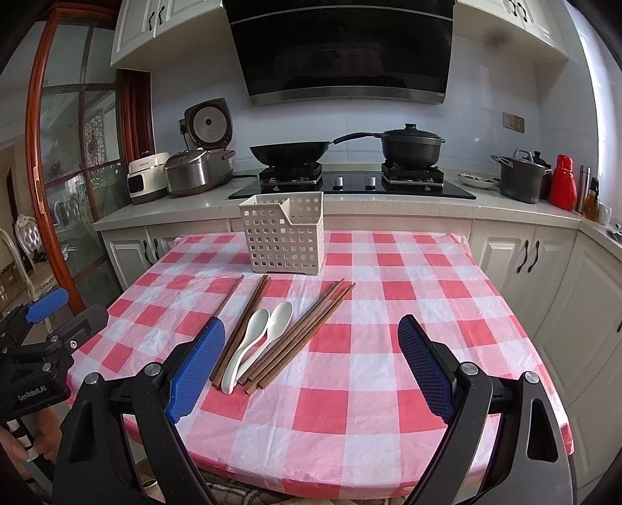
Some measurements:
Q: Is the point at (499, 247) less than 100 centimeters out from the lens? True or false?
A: true
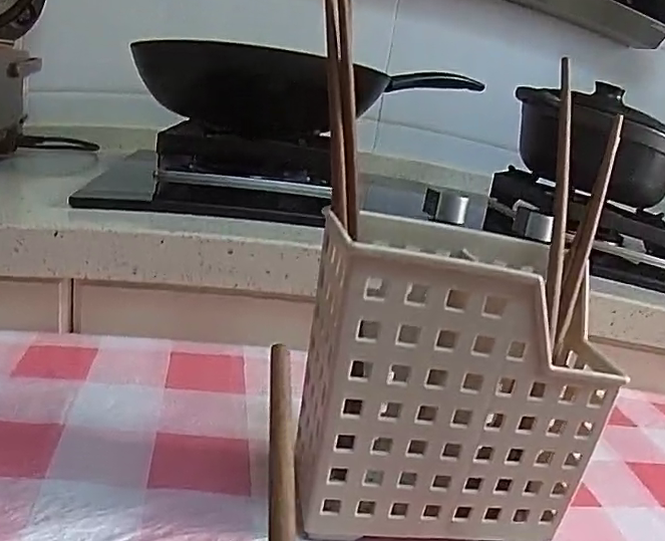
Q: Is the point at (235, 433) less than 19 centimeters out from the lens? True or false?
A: false
